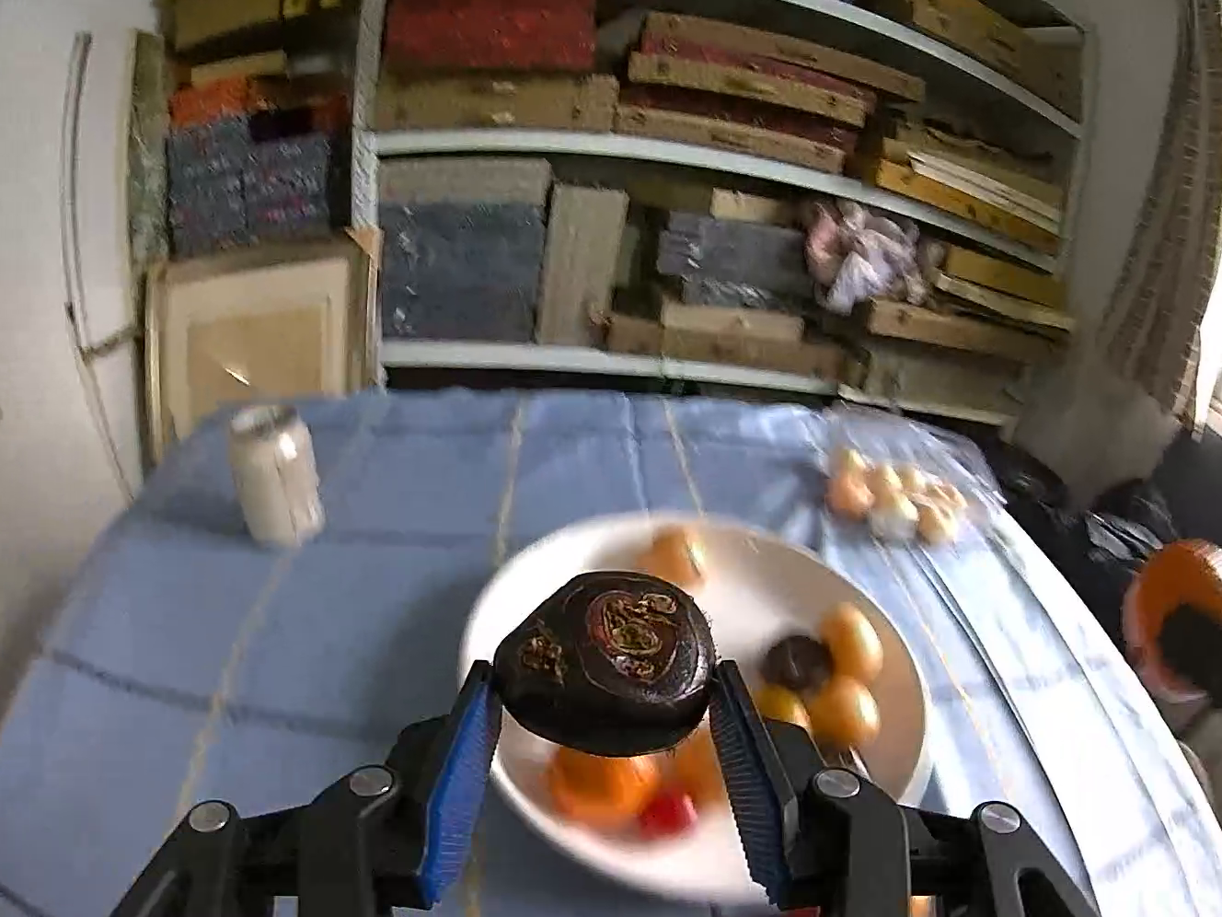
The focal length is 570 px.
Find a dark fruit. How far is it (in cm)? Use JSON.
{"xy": [605, 674], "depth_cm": 10.9}
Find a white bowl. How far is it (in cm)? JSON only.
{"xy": [899, 642], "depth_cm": 30.9}
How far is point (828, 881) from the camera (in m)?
0.06
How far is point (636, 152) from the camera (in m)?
1.02
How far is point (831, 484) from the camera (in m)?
0.48
